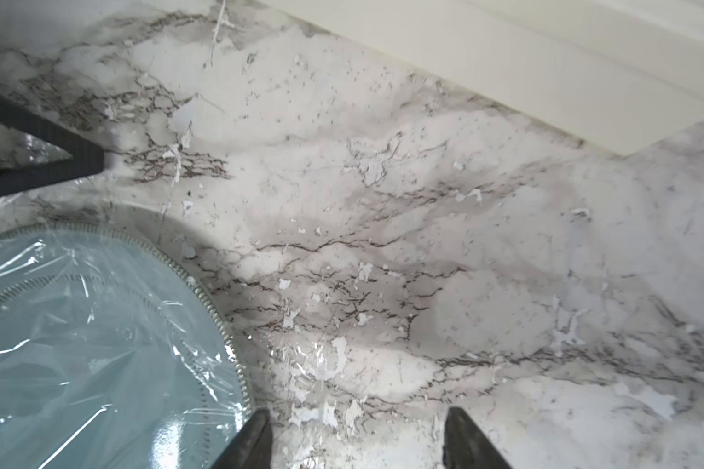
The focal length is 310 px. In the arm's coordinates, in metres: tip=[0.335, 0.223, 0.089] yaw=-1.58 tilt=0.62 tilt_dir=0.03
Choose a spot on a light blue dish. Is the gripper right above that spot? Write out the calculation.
Light blue dish: at (79, 399)
Where the gripper would land: (354, 373)
Gap right in the image ≈ -0.160 m
Gap up in the image ≈ -0.017 m
Image right, in the arm's axes = (cos(yaw), sin(yaw)) = (cos(-1.58), sin(-1.58)) = (-0.009, -1.000)
Image up, in the arm's axes = (-sin(yaw), cos(yaw)) = (1.000, -0.009)
Move = gap right · image right + gap up · image up = -0.160 · (-0.009, -1.000) + (-0.017) · (1.000, -0.009) = (-0.016, 0.160) m
Target = tip + move = (0.335, 0.223) + (-0.016, 0.160) = (0.319, 0.383) m
Length of the move = √((-0.016)² + 0.160²) = 0.161 m
Lined up (within 0.02 m)? 0.161 ≥ 0.02, so no
